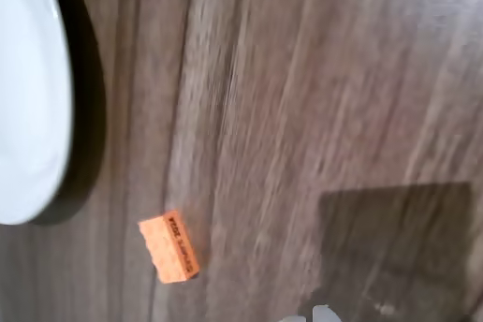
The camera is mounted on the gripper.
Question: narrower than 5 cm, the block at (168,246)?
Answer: yes

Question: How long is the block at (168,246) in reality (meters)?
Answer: Looks like 0.035 m.

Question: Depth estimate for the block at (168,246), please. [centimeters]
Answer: It's 16.4 cm away.

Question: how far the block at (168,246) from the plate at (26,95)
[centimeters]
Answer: roughly 13.4 cm

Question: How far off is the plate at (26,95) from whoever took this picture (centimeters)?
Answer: That's 19.7 cm.

